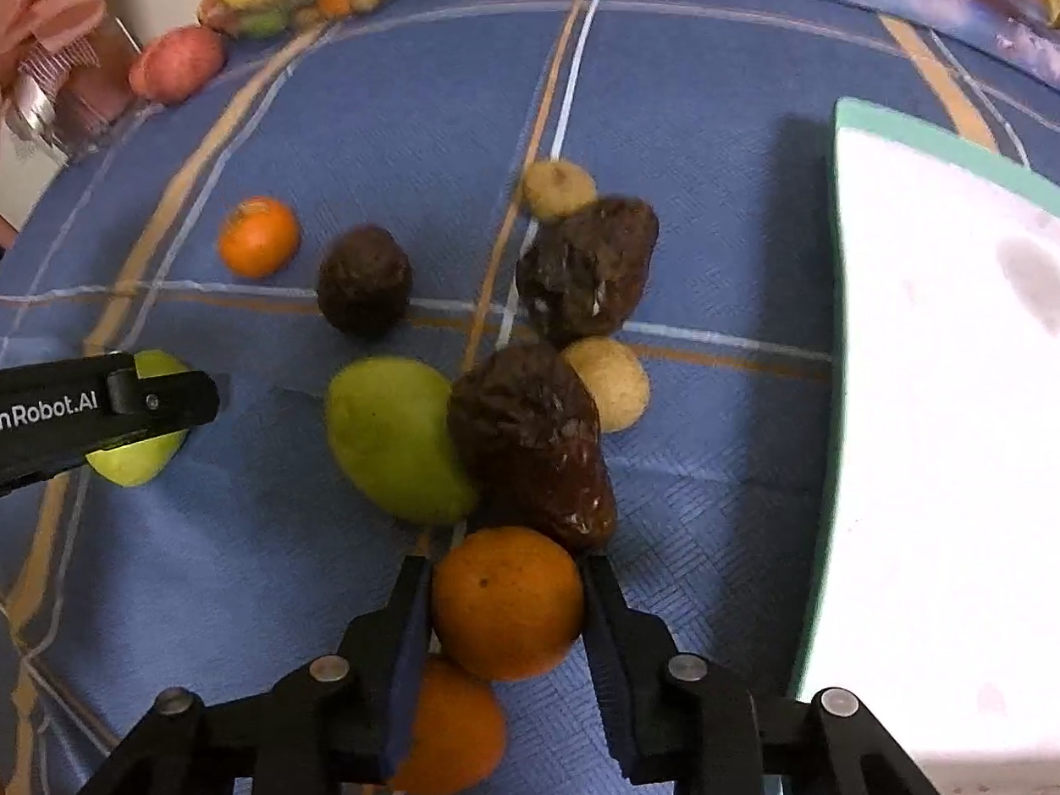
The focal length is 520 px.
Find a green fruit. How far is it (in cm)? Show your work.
Pixel: (387, 404)
Endpoints: (376, 357), (416, 522)
Size in the image = sqrt((416 - 376)^2 + (522 - 357)^2) = 170 px
Actual size: about 4.5 cm
Depth = focal length * actual size / size in the image = 520 * 4.5 / 170 = 13.8 cm
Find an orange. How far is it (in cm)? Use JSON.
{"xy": [505, 591], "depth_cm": 10.4}
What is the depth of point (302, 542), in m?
0.153
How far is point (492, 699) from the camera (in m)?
0.114
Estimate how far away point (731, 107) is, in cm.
17.0
